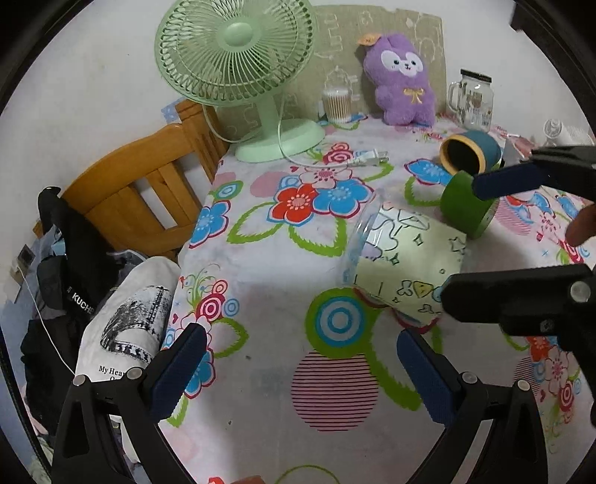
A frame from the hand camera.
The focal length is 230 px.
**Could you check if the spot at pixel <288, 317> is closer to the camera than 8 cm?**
Nope

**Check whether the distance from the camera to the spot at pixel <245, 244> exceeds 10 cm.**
Yep

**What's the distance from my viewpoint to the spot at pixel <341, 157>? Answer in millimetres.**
Around 318 mm

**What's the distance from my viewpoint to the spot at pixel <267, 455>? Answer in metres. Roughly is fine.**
Around 0.11 m

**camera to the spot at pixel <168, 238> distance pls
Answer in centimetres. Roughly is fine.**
Around 64 cm

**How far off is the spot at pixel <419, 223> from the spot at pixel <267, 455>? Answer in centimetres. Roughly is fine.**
Around 18 cm

